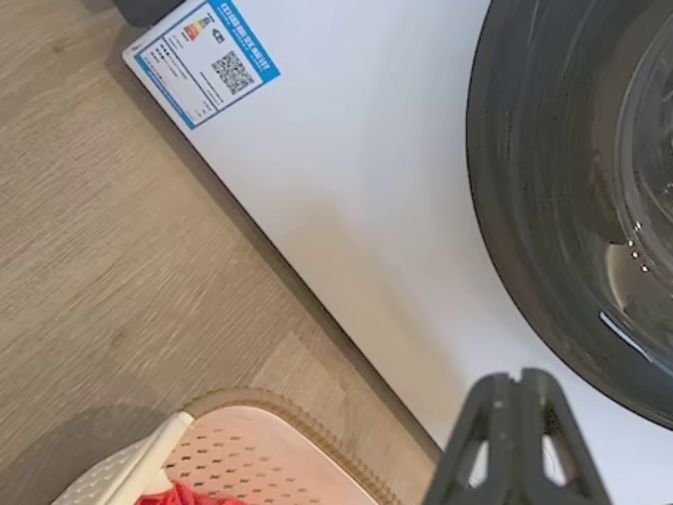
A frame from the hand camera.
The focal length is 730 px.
Query: Which has the larger distance to the camera, the spot at (406,5) or the spot at (65,276)? Use a full sentence.
Result: Between the spot at (406,5) and the spot at (65,276), the more distant from the lens is the spot at (65,276).
Query: Need depth of the spot at (184,67) from the camera. Use a full sentence.
Result: The camera is separated from the spot at (184,67) by 61.5 cm.
Query: Determine the distance from the spot at (315,52) to the spot at (184,67). Use a full sentence.
Result: Taking depth into account, the spot at (315,52) and the spot at (184,67) are 11.8 cm apart.
